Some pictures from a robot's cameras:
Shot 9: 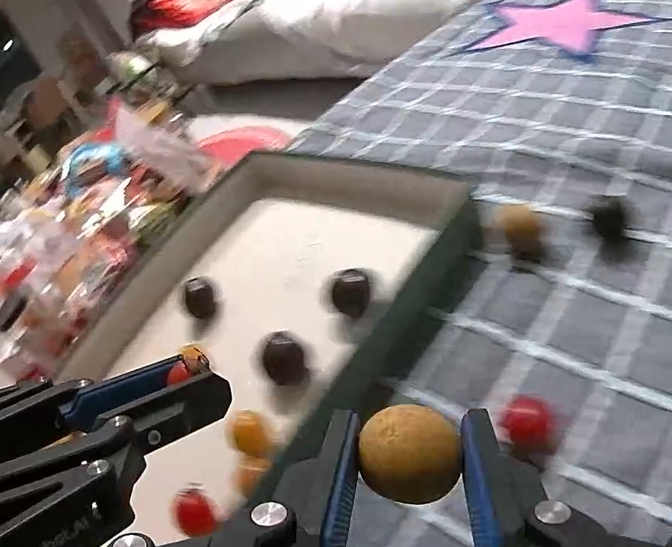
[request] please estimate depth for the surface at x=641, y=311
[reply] approx. 180 mm
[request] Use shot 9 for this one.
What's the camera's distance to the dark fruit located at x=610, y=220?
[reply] approx. 204 mm
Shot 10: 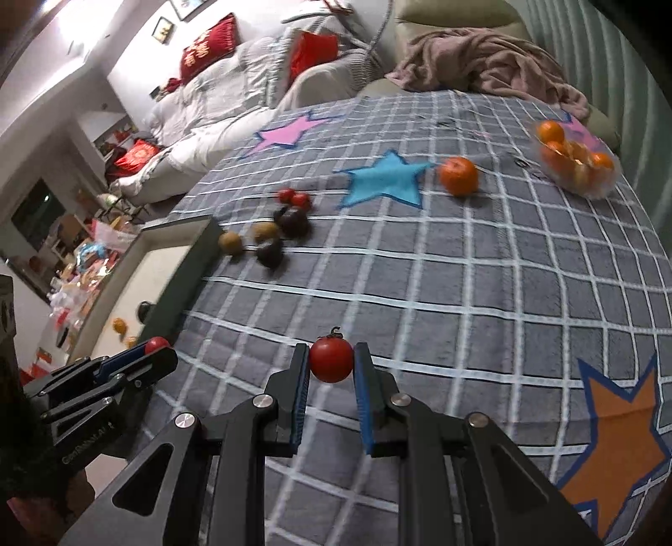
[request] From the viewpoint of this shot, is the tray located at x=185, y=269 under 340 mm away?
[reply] yes
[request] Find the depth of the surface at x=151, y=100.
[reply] approx. 1826 mm
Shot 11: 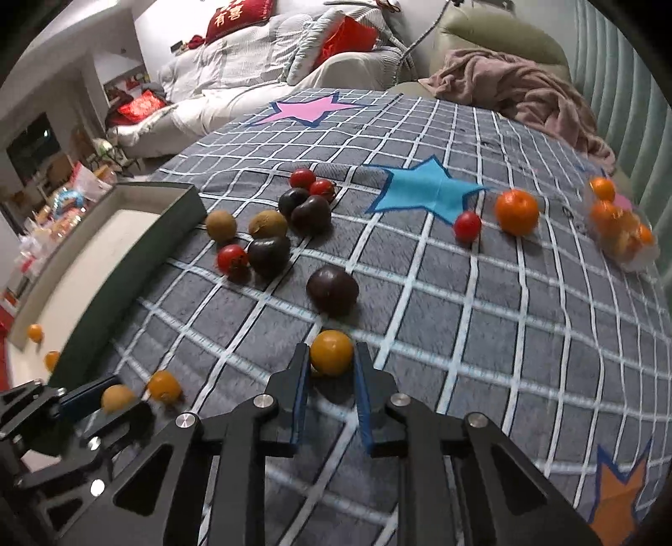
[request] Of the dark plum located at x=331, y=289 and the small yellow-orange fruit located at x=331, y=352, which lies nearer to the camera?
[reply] the small yellow-orange fruit
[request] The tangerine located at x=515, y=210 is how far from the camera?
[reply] approx. 153 mm
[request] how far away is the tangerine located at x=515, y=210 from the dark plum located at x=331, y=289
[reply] approx. 153 mm
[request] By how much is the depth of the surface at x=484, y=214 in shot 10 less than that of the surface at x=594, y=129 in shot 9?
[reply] 81 mm
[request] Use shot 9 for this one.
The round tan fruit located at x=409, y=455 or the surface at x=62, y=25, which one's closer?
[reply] the round tan fruit located at x=409, y=455
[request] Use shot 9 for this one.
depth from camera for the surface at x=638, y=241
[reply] approx. 204 mm
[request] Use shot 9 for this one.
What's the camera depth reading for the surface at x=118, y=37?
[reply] approx. 4164 mm
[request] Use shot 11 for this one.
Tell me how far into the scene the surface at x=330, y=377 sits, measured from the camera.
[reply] approx. 126 mm
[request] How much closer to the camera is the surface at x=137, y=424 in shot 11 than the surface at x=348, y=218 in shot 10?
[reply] 140 mm
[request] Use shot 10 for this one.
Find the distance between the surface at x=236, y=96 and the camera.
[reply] approx. 1404 mm
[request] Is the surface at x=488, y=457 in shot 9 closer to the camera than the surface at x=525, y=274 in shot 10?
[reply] yes
